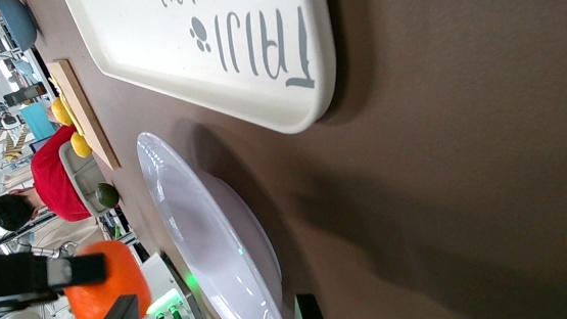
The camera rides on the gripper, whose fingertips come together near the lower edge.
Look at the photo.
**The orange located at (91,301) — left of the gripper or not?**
Yes

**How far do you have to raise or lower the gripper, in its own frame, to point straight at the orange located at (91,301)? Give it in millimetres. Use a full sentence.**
The up/down move of the end effector in its own frame that lines it up with the orange located at (91,301) is 68 mm down.

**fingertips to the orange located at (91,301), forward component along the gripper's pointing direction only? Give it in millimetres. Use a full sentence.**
Along where the gripper points, the separation between its tips and the orange located at (91,301) is 150 mm.

